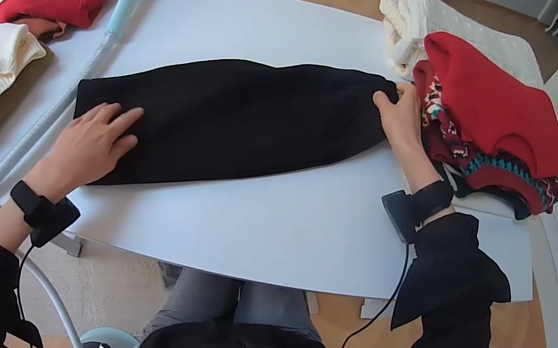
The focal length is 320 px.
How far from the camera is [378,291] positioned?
1.269 feet

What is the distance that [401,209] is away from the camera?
1.261 ft

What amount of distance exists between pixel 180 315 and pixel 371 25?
720 mm

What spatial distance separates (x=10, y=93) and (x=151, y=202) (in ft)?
1.10

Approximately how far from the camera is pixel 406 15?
0.53 meters

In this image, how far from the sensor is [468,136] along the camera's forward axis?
1.295 feet

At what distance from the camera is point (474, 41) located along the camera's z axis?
1.664ft

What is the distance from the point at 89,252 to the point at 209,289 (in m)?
0.72

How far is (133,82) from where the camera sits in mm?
437

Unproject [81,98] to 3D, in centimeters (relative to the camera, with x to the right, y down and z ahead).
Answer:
(-29.5, -11.4, 40.3)

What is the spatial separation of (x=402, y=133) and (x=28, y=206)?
0.44 meters

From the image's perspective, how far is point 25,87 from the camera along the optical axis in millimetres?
412

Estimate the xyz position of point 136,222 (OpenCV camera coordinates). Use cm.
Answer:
(-18.0, 6.4, 37.4)

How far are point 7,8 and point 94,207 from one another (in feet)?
1.79

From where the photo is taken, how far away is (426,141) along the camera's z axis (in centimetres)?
43.9

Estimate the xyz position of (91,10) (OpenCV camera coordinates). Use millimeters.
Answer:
(-375, -340, 506)

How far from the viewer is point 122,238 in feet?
1.19
